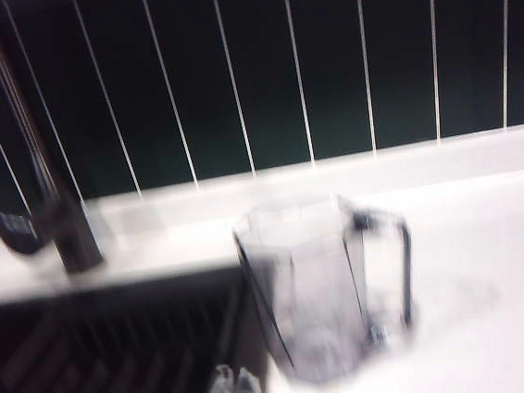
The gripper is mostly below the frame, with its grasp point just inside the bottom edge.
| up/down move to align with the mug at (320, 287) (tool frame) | 9.0 centimeters down |
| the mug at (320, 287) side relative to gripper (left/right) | right |
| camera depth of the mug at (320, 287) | 26.0 centimeters |
